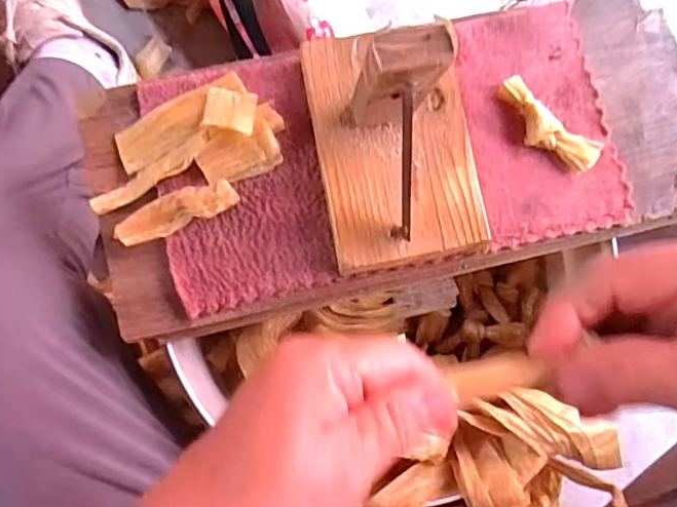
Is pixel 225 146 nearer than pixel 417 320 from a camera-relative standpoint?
Yes

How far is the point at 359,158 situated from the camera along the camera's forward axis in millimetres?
349

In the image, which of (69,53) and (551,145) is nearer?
(551,145)

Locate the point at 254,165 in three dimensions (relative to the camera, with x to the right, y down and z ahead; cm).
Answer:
(-5.1, -5.3, 35.8)

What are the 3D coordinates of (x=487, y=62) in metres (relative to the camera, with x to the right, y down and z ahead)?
(0.095, -0.121, 0.375)

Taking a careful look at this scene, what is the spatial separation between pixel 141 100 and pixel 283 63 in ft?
0.296

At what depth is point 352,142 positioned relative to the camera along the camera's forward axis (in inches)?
13.79

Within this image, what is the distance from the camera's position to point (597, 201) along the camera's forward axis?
14.27 inches

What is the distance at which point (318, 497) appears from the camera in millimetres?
185

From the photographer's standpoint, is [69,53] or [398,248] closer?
[398,248]

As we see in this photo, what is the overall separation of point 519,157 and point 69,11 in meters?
0.486

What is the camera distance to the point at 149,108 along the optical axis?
1.205 ft

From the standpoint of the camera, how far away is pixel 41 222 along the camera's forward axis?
1.403 feet

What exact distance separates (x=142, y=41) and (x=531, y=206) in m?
0.542

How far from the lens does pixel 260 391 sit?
0.668 feet

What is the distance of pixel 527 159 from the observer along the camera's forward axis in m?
0.368

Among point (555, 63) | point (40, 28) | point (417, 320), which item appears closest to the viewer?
point (555, 63)

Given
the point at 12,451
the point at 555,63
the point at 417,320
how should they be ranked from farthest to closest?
1. the point at 417,320
2. the point at 555,63
3. the point at 12,451

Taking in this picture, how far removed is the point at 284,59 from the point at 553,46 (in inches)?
6.76

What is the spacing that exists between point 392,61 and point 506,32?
0.541ft

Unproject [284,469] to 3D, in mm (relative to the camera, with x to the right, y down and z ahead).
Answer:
(-17, 69, 185)

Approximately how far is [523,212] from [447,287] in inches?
2.59

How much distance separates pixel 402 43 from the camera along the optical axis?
251 millimetres
